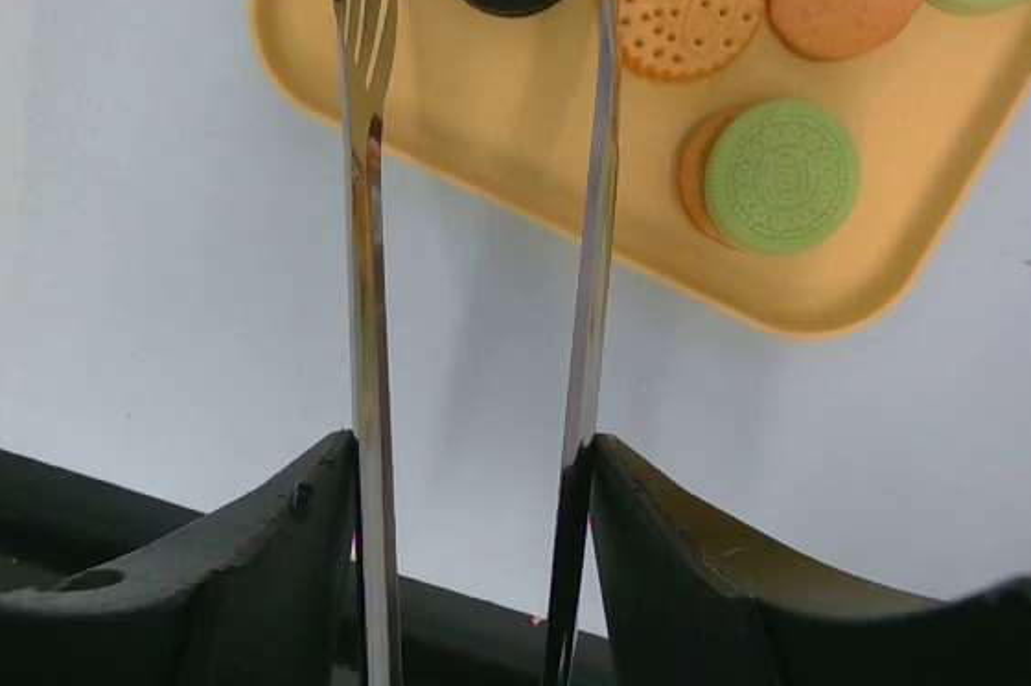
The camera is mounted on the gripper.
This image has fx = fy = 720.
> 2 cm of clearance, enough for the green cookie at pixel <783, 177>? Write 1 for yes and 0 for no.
0
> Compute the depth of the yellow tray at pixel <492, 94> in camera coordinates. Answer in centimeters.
22.5 cm
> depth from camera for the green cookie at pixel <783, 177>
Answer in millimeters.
206 mm
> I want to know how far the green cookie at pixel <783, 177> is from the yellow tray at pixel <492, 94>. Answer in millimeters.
91 mm
